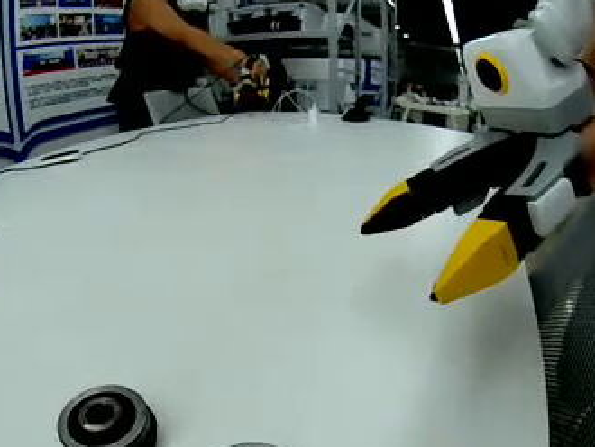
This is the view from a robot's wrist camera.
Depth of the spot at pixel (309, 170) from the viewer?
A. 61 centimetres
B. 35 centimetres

A. 61 centimetres

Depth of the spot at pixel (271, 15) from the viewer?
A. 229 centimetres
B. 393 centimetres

A. 229 centimetres

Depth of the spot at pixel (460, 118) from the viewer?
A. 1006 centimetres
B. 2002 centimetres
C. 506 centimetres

C. 506 centimetres

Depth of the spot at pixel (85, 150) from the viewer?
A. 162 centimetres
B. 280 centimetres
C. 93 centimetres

C. 93 centimetres

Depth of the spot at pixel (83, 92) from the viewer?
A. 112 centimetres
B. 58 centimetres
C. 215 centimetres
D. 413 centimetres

C. 215 centimetres

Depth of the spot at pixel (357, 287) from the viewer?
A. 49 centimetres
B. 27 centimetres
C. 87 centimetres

B. 27 centimetres

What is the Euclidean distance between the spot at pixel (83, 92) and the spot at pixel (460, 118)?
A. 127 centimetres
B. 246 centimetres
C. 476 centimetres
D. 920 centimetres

C. 476 centimetres

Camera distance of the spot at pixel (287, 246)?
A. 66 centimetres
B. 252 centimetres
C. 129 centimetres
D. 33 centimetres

D. 33 centimetres

